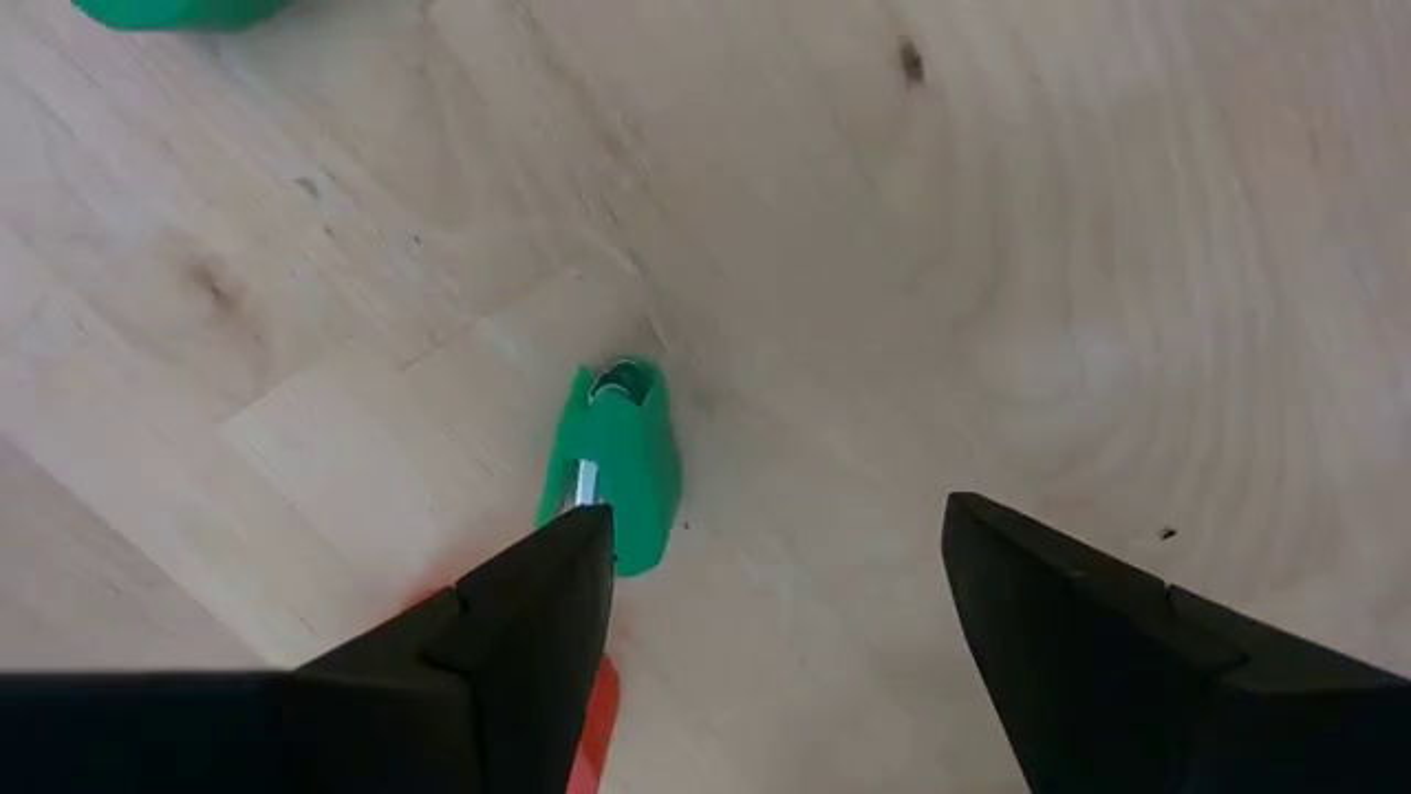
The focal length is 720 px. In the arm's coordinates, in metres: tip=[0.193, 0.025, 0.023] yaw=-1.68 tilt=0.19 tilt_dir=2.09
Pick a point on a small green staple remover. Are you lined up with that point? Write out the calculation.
Small green staple remover: pixel (611, 466)
Going straight down, the gripper lands at: (787, 424)
Offset right in the image: about -0.029 m
Offset up in the image: about 0.000 m
Image right, in the arm's axes = (cos(yaw), sin(yaw)) = (cos(-1.68), sin(-1.68)) = (-0.109, -0.994)
Image up, in the arm's axes = (-sin(yaw), cos(yaw)) = (0.994, -0.109)
Move = offset right * image right + offset up * image up = -0.029 * (-0.109, -0.994) + 0.000 * (0.994, -0.109) = (0.003, 0.029) m
Goal = tip + move = (0.193, 0.025) + (0.003, 0.029) = (0.196, 0.054) m
Length of the move = sqrt(0.003^2 + 0.029^2) = 0.029 m
Lined up (within 0.02 m)? 0.029 >= 0.02, so no
